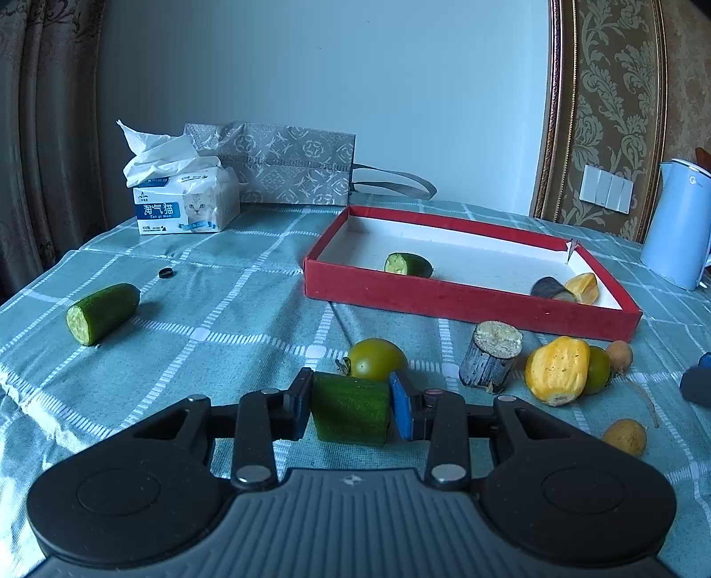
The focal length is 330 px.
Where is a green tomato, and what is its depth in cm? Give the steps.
Pixel: (376, 359)
Edge pixels: (347, 354), (407, 364)
Size in the image = sqrt((407 - 347)**2 + (364 - 354)**2) = 61 px
Real size ~ 3.4 cm
Distance from the camera = focal length * real size / size in the image = 330 * 3.4 / 61 = 18.4 cm
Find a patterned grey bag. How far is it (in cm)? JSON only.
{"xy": [284, 164], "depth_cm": 49.1}
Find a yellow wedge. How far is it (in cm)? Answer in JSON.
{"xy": [582, 284], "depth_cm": 28.3}
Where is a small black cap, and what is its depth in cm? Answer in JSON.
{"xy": [165, 272], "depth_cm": 29.5}
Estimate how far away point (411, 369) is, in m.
0.210
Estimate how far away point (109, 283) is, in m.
0.274
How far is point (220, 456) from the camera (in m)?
0.135
